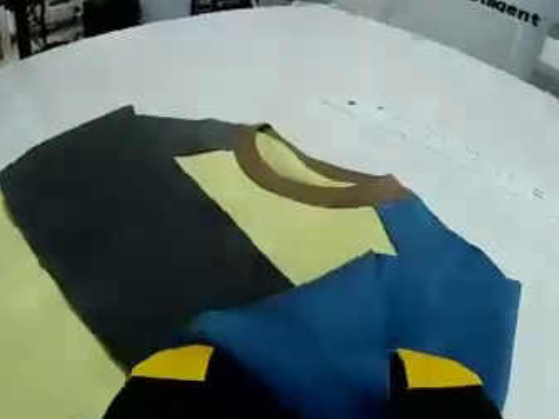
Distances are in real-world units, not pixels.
- Distance from the spot at pixel (77, 142) to the spot at pixel (156, 57)?
- 0.251 m
- How far off is the spot at pixel (156, 57) from whoever took this picture?
- 0.445 m
- Which object lies further away from the lens, the spot at pixel (182, 54) or the spot at pixel (509, 206)?
- The spot at pixel (182, 54)
- Along the viewing direction, how far away is the spot at pixel (77, 142)?
- 0.252 m
- Check if the spot at pixel (391, 276) is closer to camera than the spot at pixel (448, 34). Yes or no?
- Yes
- Checking: how far is the spot at pixel (117, 292) from my camera right now?
- 0.168 m
